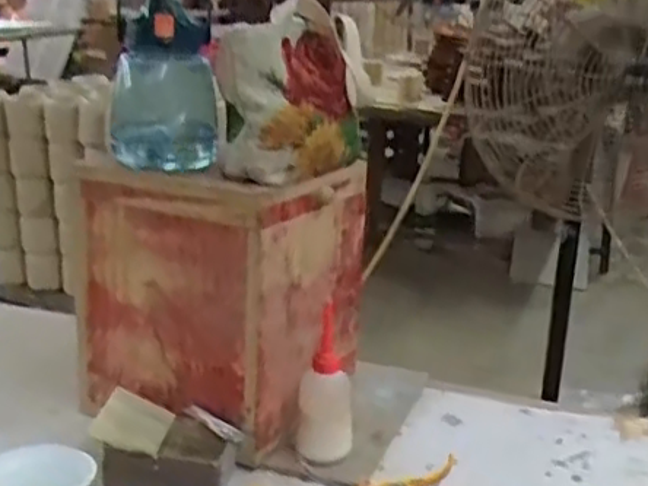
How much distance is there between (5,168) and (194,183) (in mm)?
2071

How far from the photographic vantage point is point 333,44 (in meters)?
0.894

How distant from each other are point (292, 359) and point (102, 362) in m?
0.232

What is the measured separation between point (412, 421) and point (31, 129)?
6.724 feet

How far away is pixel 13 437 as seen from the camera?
0.982 meters

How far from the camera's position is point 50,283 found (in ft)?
9.308

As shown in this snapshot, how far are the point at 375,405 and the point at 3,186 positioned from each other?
206.7 cm

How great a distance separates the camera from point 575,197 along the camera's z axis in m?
1.663

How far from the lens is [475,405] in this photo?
1.062 metres

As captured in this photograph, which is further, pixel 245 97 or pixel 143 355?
pixel 143 355

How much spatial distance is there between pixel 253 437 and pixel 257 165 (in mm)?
294

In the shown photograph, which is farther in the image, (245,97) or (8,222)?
(8,222)

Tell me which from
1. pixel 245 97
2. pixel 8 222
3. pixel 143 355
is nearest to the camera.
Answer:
pixel 245 97

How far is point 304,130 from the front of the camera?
0.845 meters

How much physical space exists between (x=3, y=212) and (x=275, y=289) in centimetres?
214.6

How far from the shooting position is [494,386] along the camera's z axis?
2884 millimetres

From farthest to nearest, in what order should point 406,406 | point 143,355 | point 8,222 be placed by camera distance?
point 8,222
point 406,406
point 143,355

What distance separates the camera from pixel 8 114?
2666mm

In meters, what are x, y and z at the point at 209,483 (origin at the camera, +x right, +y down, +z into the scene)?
(-0.115, 0.241, 0.840)

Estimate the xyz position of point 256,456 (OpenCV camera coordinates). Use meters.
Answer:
(-0.073, 0.231, 0.906)

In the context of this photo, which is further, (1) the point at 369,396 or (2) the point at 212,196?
(1) the point at 369,396

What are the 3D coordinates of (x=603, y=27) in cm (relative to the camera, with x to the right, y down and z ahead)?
(47.6, -36.8, 138.4)

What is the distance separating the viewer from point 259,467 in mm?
903
